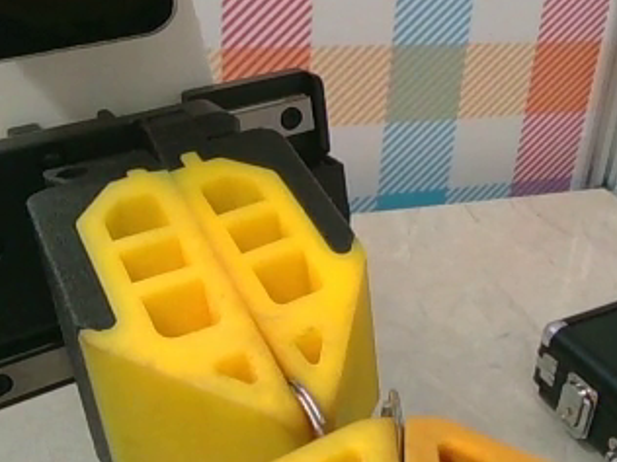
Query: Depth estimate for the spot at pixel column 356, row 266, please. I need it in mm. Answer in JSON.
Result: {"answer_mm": 135}
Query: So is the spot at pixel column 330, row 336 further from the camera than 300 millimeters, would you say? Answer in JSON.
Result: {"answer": false}
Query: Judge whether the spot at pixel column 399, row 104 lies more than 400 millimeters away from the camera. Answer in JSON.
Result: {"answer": true}
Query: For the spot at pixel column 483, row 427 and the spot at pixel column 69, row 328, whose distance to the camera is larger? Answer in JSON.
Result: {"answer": "spot at pixel column 483, row 427"}
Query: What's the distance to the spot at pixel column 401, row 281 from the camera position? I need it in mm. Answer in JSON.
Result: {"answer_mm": 686}
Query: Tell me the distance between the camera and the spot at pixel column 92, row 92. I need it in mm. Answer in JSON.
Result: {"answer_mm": 171}
